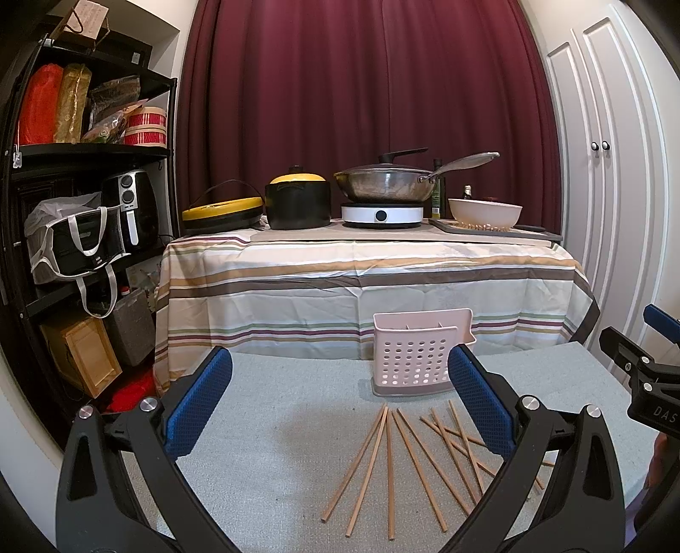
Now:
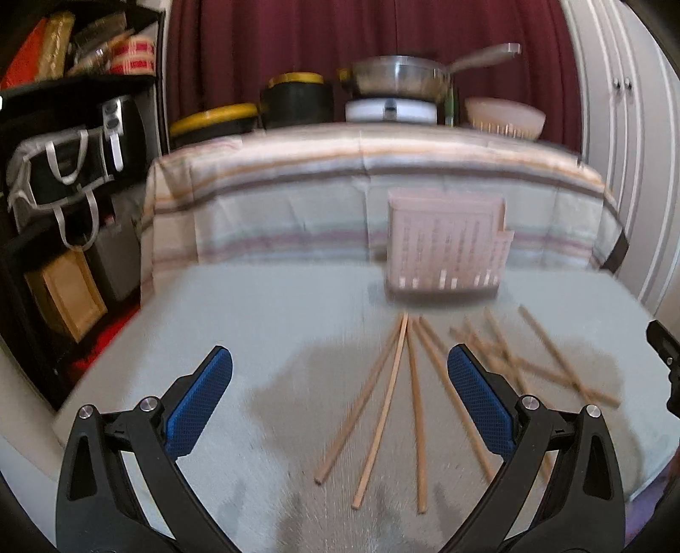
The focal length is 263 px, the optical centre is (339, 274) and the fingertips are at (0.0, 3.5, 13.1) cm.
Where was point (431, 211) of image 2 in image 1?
[407, 330]
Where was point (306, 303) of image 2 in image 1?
[309, 395]
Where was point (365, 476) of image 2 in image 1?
[354, 516]
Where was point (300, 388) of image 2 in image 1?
[306, 460]
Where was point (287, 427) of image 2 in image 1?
[300, 487]
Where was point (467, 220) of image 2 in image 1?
[436, 334]
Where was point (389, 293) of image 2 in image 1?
[375, 388]
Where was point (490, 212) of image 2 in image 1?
[456, 327]
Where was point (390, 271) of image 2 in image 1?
[375, 372]
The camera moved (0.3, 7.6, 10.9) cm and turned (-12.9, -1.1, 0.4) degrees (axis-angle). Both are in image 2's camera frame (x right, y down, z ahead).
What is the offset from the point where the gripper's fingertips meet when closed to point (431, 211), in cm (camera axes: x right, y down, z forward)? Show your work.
Same point in image 1: (407, 330)
Lens distortion: too large to triangulate
Depth by eye ≈ 29.2 cm
Right of the camera ≈ 10.9 cm
Down from the camera ≈ -7.5 cm
Offset = (right, down, depth) − fingertips = (10.9, -7.5, 29.2) − (0.0, 3.5, 13.1) = (10.9, -11.0, 16.1) cm
Would closing now pinch that exact spot? no
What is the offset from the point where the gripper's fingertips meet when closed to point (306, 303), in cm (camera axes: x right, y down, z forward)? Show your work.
Same point in image 1: (309, 395)
Lens distortion: too large to triangulate
Depth by eye ≈ 37.2 cm
Right of the camera = (x − centre x) × depth / focal length = (306 − 339) × 37.2 / 263 = -4.7 cm
Down from the camera = (y − centre y) × depth / focal length = (303 − 274) × 37.2 / 263 = 4.1 cm
Offset = (right, down, depth) − fingertips = (-4.7, 4.1, 37.2) − (0.0, 3.5, 13.1) = (-4.7, 0.6, 24.1) cm
Would closing now pinch that exact spot? no
